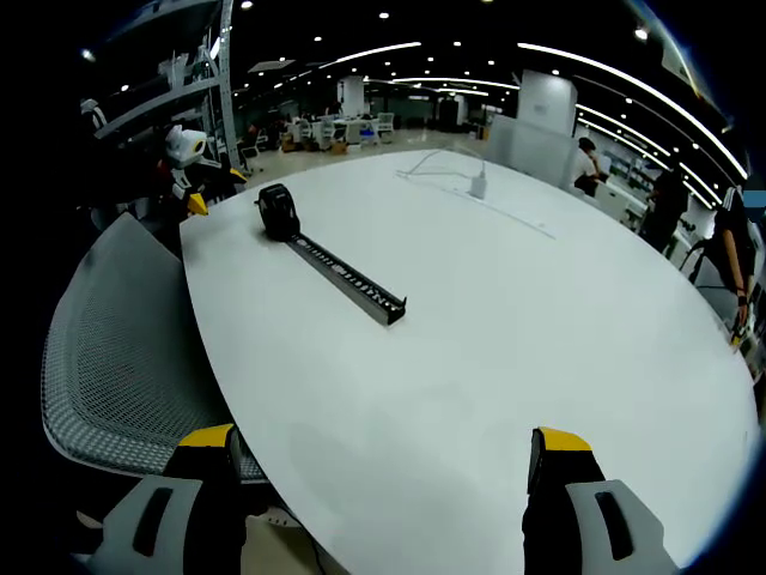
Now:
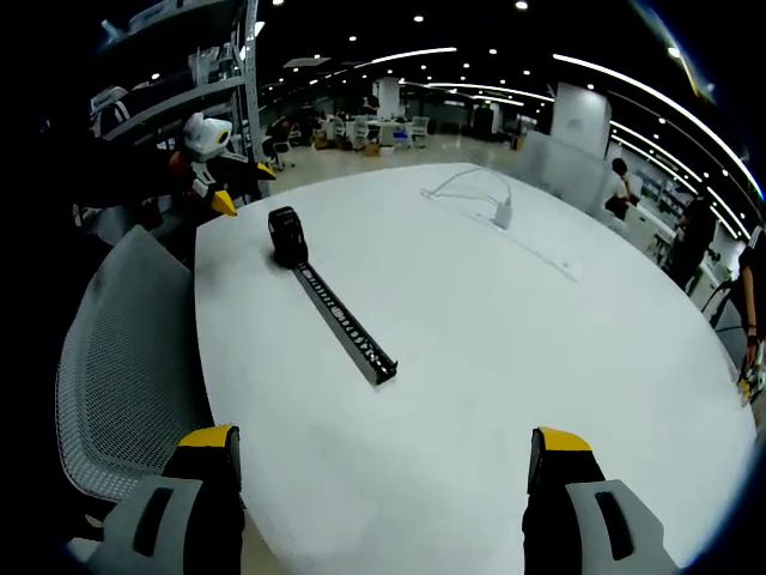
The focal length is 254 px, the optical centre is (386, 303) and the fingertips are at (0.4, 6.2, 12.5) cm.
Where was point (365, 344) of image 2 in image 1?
[371, 290]
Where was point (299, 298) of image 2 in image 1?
[296, 264]
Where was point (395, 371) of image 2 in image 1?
[404, 310]
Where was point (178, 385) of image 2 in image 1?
[177, 352]
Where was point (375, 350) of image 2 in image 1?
[381, 294]
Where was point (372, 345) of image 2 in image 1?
[378, 290]
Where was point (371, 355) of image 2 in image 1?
[378, 298]
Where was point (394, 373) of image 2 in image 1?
[403, 312]
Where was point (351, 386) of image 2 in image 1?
[359, 329]
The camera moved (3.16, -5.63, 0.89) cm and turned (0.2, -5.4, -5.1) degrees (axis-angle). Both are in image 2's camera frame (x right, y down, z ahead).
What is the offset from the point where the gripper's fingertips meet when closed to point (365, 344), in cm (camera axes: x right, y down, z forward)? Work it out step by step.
Same point in image 1: (371, 290)
Lens distortion: small
Corrected for the turn = (371, 290) rotated by (-0.2, 5.4, 5.1) degrees = (396, 291)
Shift in y = 291 - 344 = -53 px
Pixels from centre = 291 - 303 = -12 px
Depth = (focal length · move down - pixels from centre · move ahead) / shift = (254 · (-5.63) - (-12) · 0.89) / (-53) = (-1430.02 - (-10.68)) / (-53) = -1419.34 / (-53) = 26.8 cm
Right of the camera = (x - centre x) · depth / focal length = (365 - 386) · 26.8 / 254 = -2.2 cm
Down from the camera = (y - centre y) · depth / focal length = (344 - 303) · 26.8 / 254 = 4.3 cm
From the fingertips = (right, down, depth) - fingertips = (-2.2, 4.3, 26.8) - (0.4, 6.2, 12.5) = (-2.6, -1.9, 14.3) cm
Would the fingertips close on that exact spot? no
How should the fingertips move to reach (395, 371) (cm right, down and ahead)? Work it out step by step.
Same point in image 1: (404, 310)
Lens distortion: small
Corrected for the turn = (404, 310) rotated by (-0.2, 5.4, 5.1) degrees = (428, 314)
Shift in y = 314 - 371 = -57 px
Pixels from centre = 314 - 303 = 11 px
Depth = (focal length · move down - pixels from centre · move ahead) / shift = (254 · (-5.63) - 11 · 0.89) / (-57) = (-1430.02 - 9.79) / (-57) = -1439.81 / (-57) = 25.3 cm
Right of the camera ≈ 0.9 cm
Down from the camera ≈ 7.0 cm
From the fingertips = (right, down, depth) - fingertips = (0.9, 7.0, 25.3) - (0.4, 6.2, 12.5) = (0.5, 0.8, 12.8) cm
Would the fingertips close on that exact spot? no
